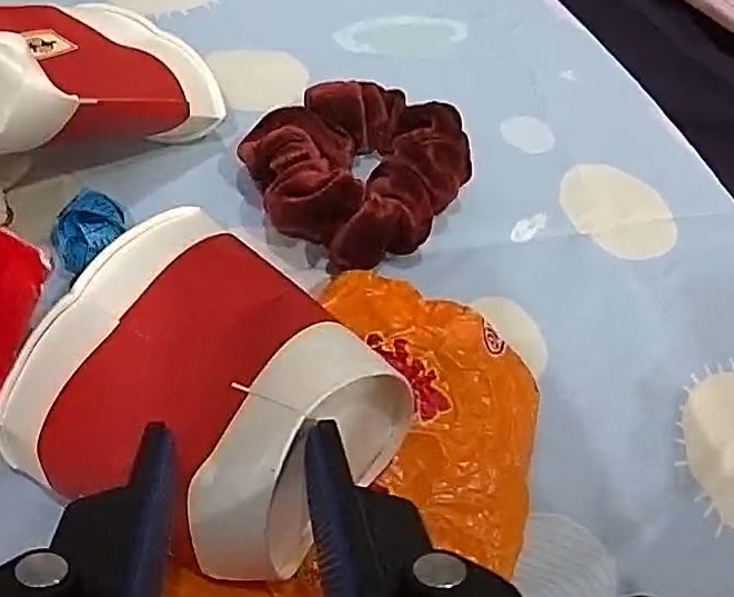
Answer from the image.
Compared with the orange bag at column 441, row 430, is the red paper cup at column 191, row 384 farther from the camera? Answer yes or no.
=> No.
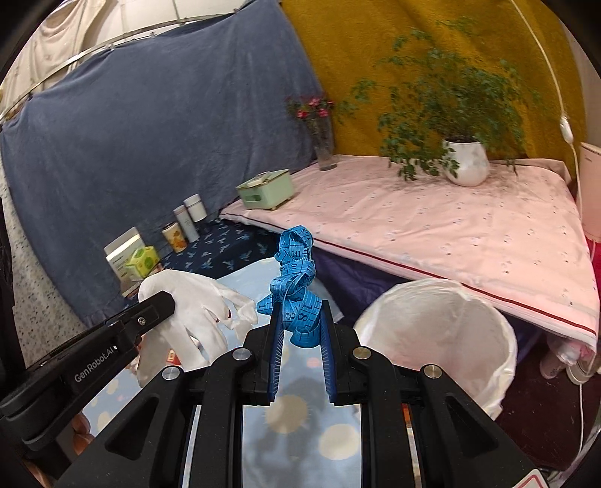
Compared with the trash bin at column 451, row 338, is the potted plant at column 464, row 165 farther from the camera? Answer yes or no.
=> Yes.
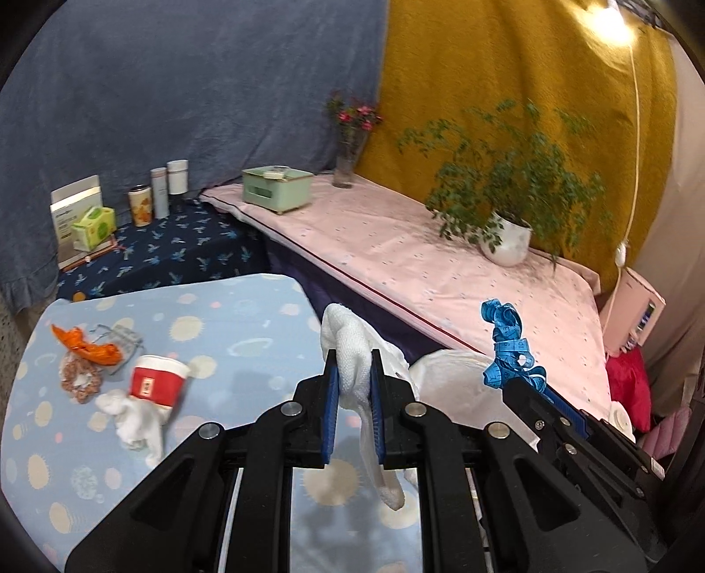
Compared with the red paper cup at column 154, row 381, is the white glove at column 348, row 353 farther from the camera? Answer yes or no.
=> No.
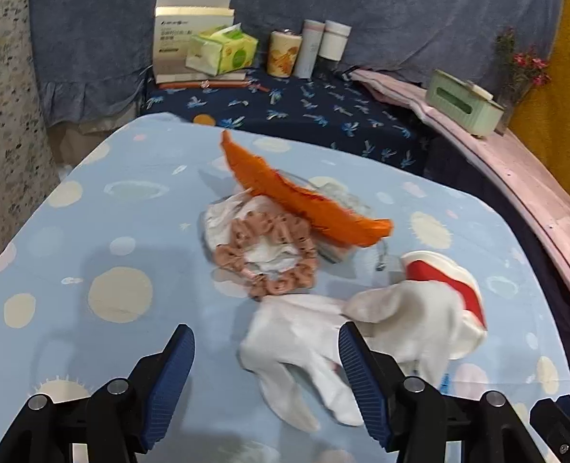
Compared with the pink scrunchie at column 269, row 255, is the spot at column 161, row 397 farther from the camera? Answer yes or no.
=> No.
